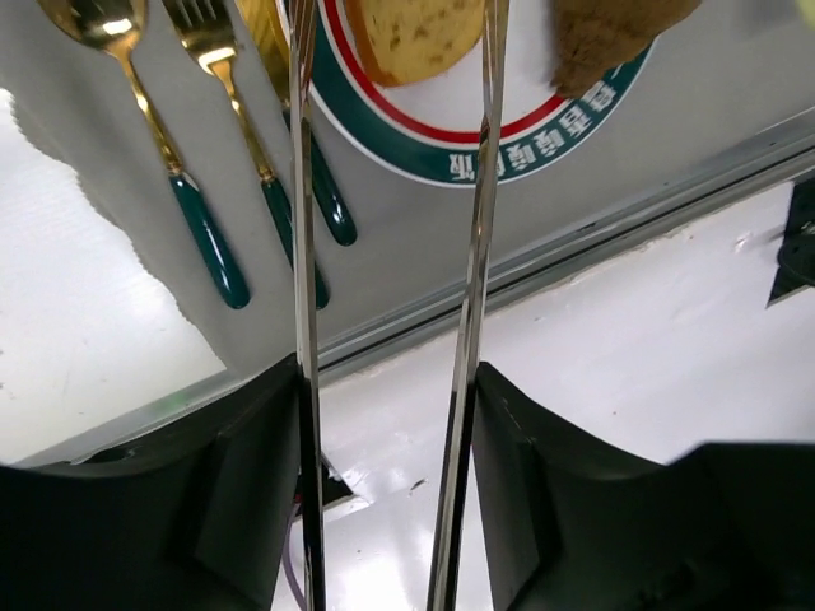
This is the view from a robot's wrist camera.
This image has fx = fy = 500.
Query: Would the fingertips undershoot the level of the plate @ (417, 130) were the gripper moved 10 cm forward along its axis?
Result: yes
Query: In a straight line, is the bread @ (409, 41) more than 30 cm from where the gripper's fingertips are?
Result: no
